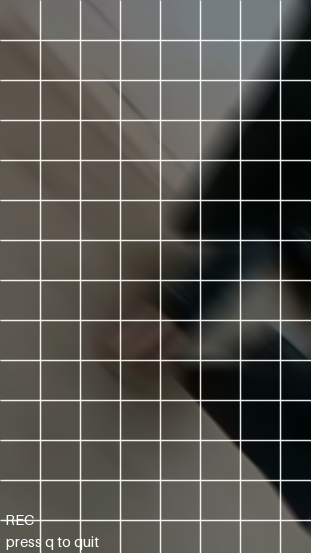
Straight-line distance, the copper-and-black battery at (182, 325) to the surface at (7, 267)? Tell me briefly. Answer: Estimated: 3.5cm.
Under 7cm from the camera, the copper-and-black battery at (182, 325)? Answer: no
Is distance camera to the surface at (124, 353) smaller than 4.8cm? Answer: no
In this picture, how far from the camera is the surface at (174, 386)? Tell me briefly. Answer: Approximately 11.1cm.
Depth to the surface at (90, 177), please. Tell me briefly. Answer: It's about 11.5cm away.
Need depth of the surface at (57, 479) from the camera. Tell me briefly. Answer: The surface at (57, 479) sits about 9.4cm away.
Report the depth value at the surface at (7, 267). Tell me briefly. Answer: I'd say 10.1cm.
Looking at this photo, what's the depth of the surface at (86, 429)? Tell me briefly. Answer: 10.0cm.
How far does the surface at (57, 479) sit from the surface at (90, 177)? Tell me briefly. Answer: Approximately 6.1cm.
